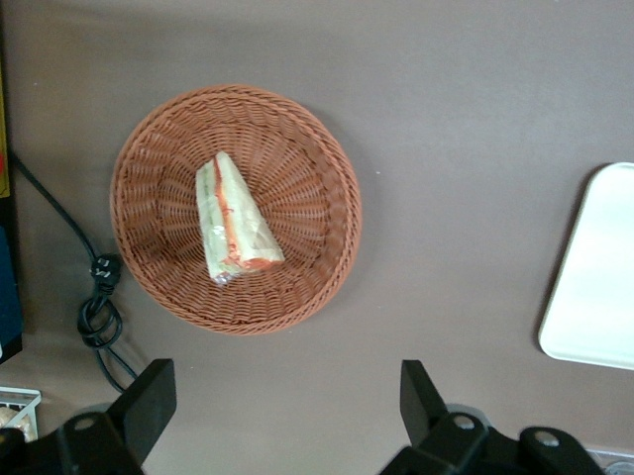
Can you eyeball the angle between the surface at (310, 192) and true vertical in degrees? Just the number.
80
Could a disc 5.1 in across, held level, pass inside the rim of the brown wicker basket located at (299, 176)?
yes
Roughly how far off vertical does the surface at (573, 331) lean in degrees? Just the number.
89
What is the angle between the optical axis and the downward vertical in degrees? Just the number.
15
